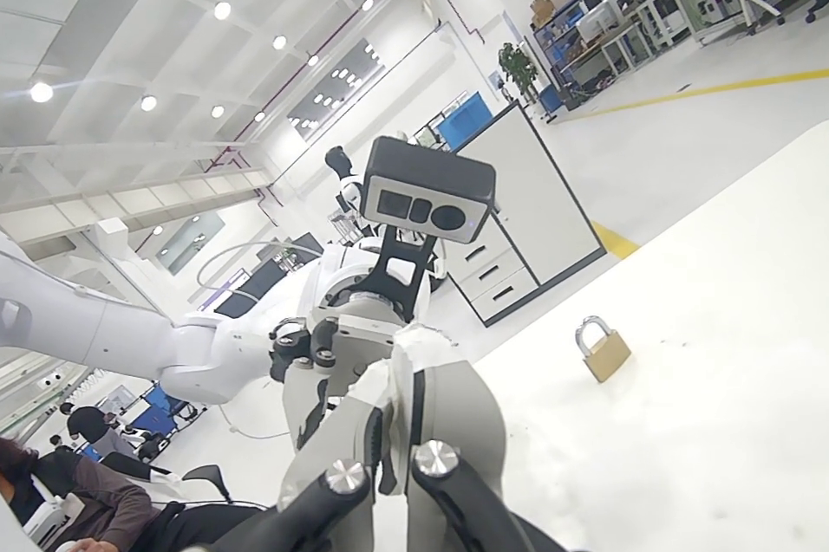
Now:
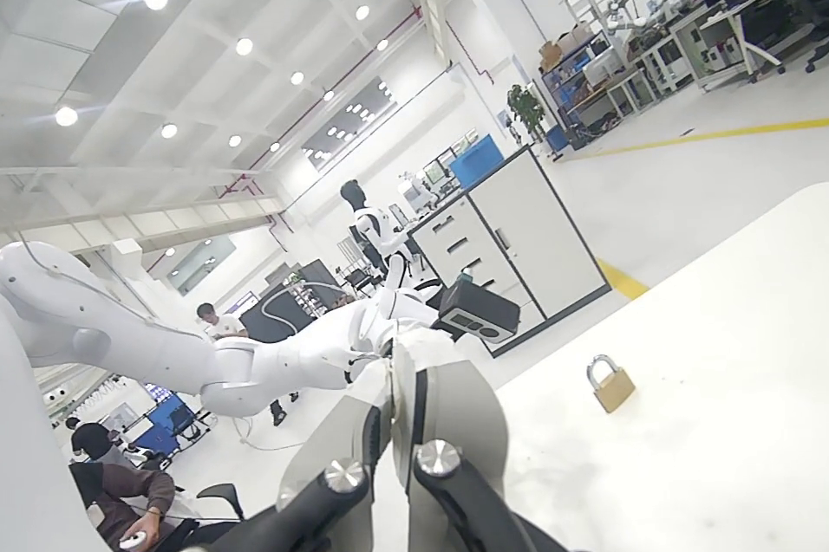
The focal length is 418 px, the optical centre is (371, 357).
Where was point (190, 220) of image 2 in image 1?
[176, 196]
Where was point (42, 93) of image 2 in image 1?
[15, 68]
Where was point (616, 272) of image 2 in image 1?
[611, 235]
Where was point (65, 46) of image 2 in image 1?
[36, 18]
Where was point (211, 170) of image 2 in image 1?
[194, 143]
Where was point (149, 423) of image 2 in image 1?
[146, 404]
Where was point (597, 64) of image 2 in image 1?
[590, 19]
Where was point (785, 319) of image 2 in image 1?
[802, 267]
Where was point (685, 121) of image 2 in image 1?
[682, 76]
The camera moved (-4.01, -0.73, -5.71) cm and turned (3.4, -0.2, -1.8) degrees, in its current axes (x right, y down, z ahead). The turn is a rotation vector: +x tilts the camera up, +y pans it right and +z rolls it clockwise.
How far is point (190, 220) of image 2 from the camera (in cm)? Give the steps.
In image 1: (176, 196)
Lens distortion: small
Corrected for the turn = (176, 196) rotated by (-3.4, 0.2, 1.8) degrees = (187, 218)
Shift in x = 187 - 190 = -3 px, too small to triangulate
Depth by eye ≈ 631.2 cm
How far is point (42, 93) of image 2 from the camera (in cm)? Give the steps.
In image 1: (15, 68)
Lens distortion: too large to triangulate
Depth by eye ≈ 372.9 cm
